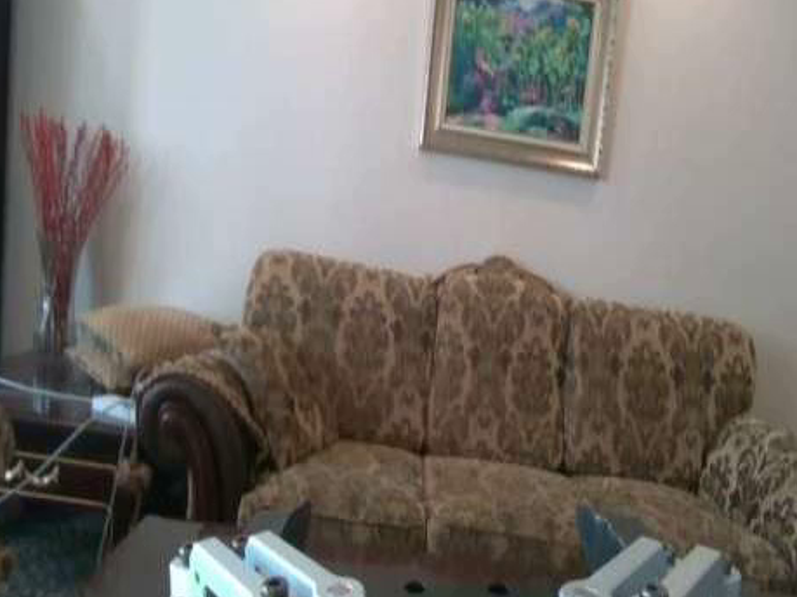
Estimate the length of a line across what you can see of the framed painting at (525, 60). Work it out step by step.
Real size ≈ 77.5 cm
Edge pixels: (431, 48), (613, 73)
Size in pixels = √((613 − 431)² + (73 − 48)²) = 184 px
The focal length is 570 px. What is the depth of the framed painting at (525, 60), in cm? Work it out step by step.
Depth = focal length × real size / size in pixels = 570 × 77.5 / 184 = 240.1 cm
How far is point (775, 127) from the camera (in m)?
2.42
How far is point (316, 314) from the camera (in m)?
2.11
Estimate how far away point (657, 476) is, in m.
2.09
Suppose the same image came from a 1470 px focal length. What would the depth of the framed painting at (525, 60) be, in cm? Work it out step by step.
Depth = focal length × real size / size in pixels = 1470 × 77.5 / 184 = 619.2 cm
